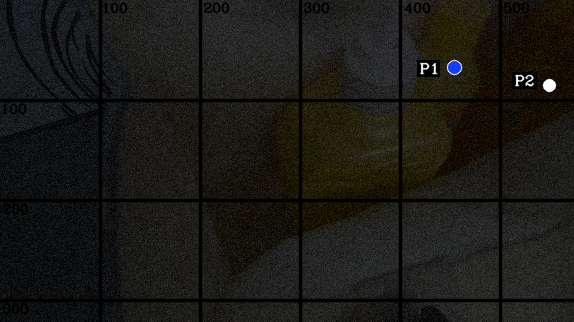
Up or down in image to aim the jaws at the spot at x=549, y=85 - up
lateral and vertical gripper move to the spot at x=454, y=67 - 7.6 centimetres right / 5.0 centimetres up
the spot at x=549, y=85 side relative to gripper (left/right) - right
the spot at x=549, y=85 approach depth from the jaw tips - 15.3 centimetres
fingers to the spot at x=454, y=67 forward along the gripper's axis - 11.7 centimetres
